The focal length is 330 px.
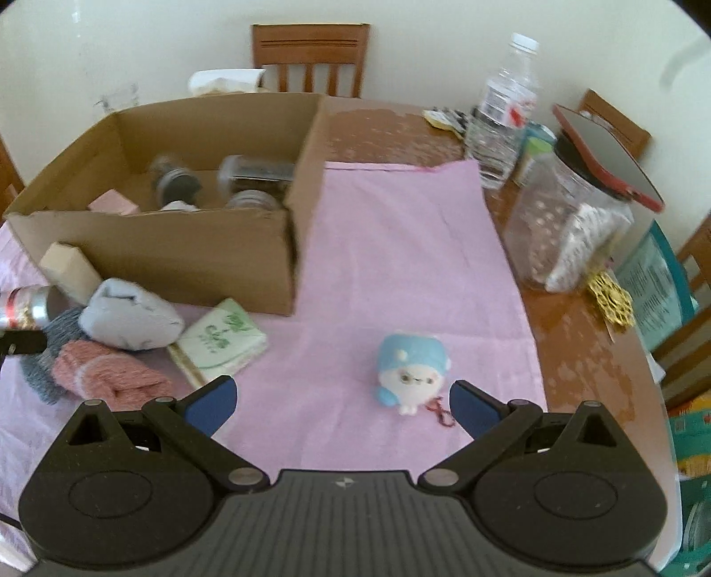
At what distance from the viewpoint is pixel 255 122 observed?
0.33 m

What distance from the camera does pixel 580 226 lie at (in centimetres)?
24.5

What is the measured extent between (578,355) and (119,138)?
0.60 metres

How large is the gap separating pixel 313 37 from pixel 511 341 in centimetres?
109.6

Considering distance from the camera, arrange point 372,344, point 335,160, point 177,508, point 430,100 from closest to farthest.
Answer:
point 177,508
point 372,344
point 335,160
point 430,100

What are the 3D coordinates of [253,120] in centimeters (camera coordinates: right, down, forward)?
(-10.4, -21.2, 32.9)

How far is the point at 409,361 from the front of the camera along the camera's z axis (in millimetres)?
195

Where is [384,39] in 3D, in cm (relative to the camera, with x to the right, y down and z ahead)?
(13.9, -89.8, 84.5)

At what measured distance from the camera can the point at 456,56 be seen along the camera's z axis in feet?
2.84

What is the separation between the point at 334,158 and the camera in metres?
0.42

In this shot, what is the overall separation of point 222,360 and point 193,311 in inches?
2.68

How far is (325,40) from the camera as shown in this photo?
83.1cm

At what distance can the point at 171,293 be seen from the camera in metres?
0.24

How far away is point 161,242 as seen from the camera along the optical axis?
0.19m

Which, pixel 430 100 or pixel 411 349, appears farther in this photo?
pixel 430 100

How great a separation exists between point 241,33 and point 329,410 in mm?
1216

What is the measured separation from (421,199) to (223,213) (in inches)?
10.31

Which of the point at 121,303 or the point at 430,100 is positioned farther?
the point at 430,100

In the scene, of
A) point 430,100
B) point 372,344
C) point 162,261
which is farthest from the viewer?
point 430,100

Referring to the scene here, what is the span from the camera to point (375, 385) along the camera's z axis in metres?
0.23

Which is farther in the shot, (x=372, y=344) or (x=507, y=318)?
(x=507, y=318)

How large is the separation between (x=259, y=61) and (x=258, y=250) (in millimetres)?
1051

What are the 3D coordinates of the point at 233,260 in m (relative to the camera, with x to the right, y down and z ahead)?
(-0.071, -0.029, 0.207)
